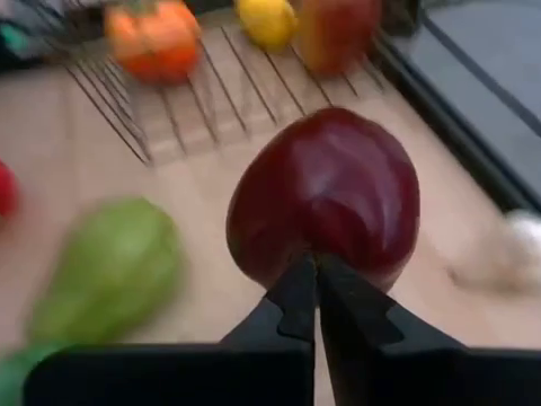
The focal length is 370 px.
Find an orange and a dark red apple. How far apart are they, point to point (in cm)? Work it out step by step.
Orange: at (156, 41), depth: about 31.3 cm
Dark red apple: at (326, 197), depth: about 11.6 cm
Gap in the image plane: about 18.7 cm
Depth gap = 31.3 - 11.6 = 19.7 cm
Distance = sqrt(gap in the image plane^2 + depth gap^2) = sqrt(18.7^2 + 19.7^2) = 27.2 cm
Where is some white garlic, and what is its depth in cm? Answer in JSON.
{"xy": [534, 248], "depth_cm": 22.0}
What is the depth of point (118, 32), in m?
0.31
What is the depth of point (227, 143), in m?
0.32
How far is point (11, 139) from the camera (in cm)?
32.5
